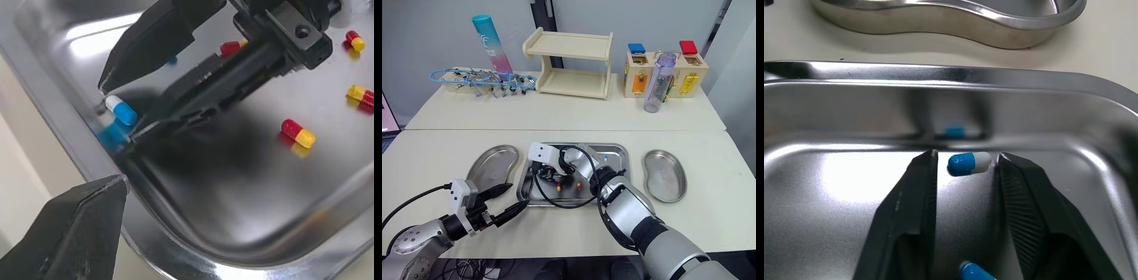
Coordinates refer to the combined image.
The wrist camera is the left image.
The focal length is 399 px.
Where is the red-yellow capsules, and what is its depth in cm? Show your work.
Position in the image: (297, 134)
Edge pixels: (282, 122), (313, 143)
Size in pixels = √((313 − 282)² + (143 − 122)²) = 37 px
Physical size ≈ 1.8 cm
Depth = focal length × physical size / size in pixels = 399 × 1.8 / 37 = 19.4 cm
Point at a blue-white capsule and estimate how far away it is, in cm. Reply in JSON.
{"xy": [119, 111], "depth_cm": 18.3}
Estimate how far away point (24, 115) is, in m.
0.179
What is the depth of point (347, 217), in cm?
16.1
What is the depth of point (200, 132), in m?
0.189
